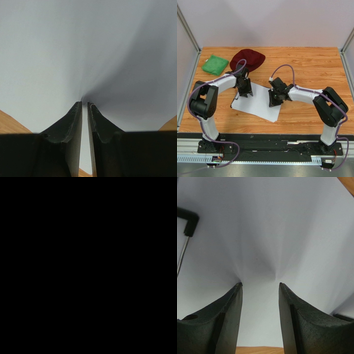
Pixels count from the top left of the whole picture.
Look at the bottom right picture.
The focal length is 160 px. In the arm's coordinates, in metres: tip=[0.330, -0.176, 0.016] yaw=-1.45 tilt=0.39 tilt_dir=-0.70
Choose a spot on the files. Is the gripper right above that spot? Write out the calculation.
Files: at (278, 224)
Spot straight below the gripper: (257, 281)
Gap right in the picture ≈ 0.017 m
Gap up in the picture ≈ 0.056 m
Picture right, in the arm's axes = (cos(yaw), sin(yaw)) = (cos(-1.45), sin(-1.45)) = (0.121, -0.993)
Picture up, in the arm's axes = (-sin(yaw), cos(yaw)) = (0.993, 0.121)
Move = gap right * picture right + gap up * picture up = 0.017 * (0.121, -0.993) + 0.056 * (0.993, 0.121) = (0.058, -0.010) m
Target = tip + move = (0.330, -0.176) + (0.058, -0.010) = (0.388, -0.186) m
Distance to move = sqrt(0.058^2 + (-0.010)^2) = 0.059 m
Lined up (within 0.02 m)? 0.059 >= 0.02, so no
